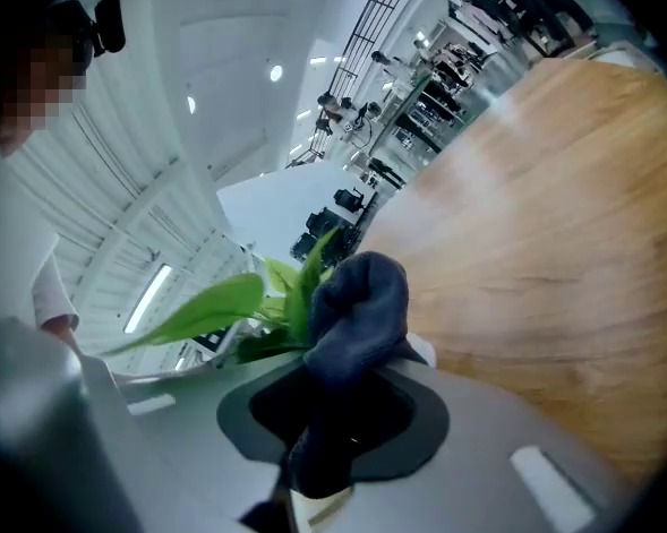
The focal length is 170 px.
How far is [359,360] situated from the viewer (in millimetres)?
76

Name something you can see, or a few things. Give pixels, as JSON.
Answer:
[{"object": "bunched cloth", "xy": [359, 303]}]

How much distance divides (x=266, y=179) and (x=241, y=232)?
6.499ft

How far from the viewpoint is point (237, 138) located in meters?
5.42

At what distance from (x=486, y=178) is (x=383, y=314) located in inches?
14.28

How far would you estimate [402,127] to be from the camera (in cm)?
105.6

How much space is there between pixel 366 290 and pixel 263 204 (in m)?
4.46

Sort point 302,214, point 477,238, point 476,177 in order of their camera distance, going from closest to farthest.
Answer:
point 477,238
point 476,177
point 302,214

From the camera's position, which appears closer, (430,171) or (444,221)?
(444,221)

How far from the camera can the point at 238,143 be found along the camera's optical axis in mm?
5639

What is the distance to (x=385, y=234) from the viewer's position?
616 millimetres

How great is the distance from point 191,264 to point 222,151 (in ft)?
16.95

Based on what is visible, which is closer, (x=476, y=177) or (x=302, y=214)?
(x=476, y=177)

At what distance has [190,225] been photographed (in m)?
2.44

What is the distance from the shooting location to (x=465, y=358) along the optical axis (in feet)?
0.43

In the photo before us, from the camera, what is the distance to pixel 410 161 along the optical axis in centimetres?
167.2

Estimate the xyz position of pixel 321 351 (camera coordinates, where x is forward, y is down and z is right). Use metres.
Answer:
(0.079, 0.042, -0.006)

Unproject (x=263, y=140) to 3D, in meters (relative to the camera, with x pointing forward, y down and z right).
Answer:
(6.860, -6.011, -3.403)
